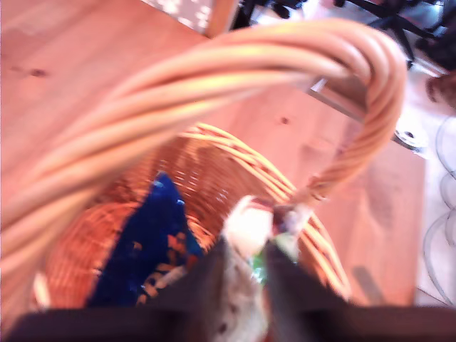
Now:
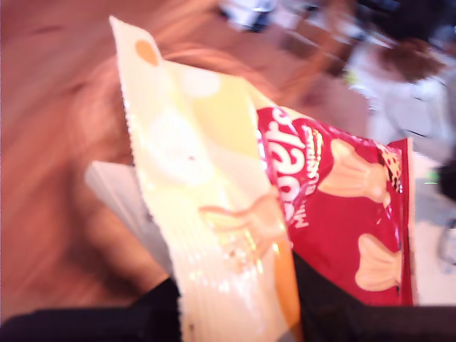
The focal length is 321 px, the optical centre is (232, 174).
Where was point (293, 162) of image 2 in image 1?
out of view
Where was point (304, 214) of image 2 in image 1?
out of view
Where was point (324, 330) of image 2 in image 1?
on the gripper
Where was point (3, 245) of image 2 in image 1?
out of view
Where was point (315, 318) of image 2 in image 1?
on the gripper
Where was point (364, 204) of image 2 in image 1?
out of view
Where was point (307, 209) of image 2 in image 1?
out of view
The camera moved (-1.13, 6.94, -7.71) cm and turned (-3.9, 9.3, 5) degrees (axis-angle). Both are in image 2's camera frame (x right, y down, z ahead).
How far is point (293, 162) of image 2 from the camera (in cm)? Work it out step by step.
Match in image 1: out of view, so can't triangulate
Depth by eye ≈ 12.9 cm
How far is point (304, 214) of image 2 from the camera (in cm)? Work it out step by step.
Match in image 1: out of view, so can't triangulate
Depth by eye ≈ 13.6 cm
